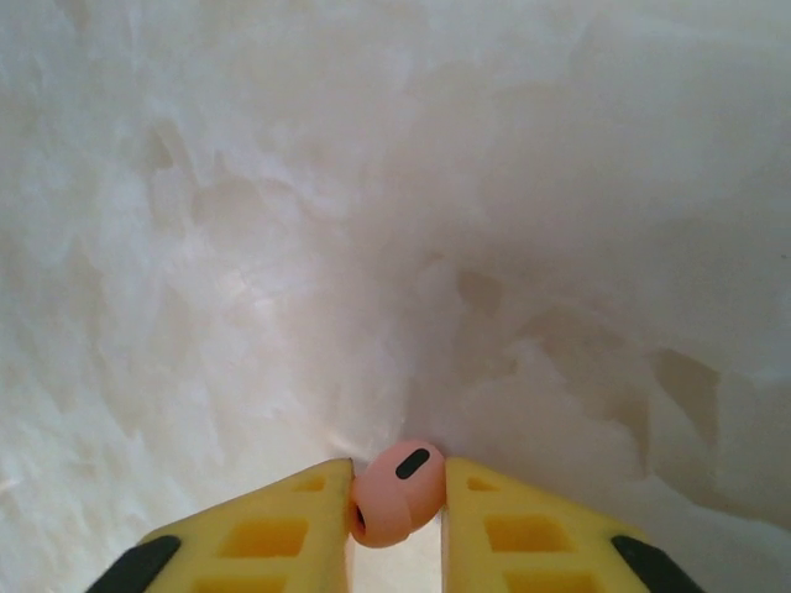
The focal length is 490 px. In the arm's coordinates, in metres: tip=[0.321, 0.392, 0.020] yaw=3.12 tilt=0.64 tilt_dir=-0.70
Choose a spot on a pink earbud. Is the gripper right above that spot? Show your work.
Pink earbud: at (397, 484)
Where the gripper would land: (399, 485)
Offset right in the picture ≈ 0.004 m
Offset up in the picture ≈ 0.004 m
Picture right, in the arm's axes = (cos(yaw), sin(yaw)) = (cos(3.12), sin(3.12)) = (-1.000, 0.022)
Picture up, in the arm's axes = (-sin(yaw), cos(yaw)) = (-0.022, -1.000)
Move = offset right × picture right + offset up × picture up = 0.004 × (-1.000, 0.022) + 0.004 × (-0.022, -1.000) = (-0.004, -0.004) m
New position = tip + move = (0.321, 0.392) + (-0.004, -0.004) = (0.317, 0.388) m
Length of the move = √((-0.004)² + (-0.004)²) = 0.006 m
Lined up (within 0.02 m)? 0.006 < 0.02, so yes
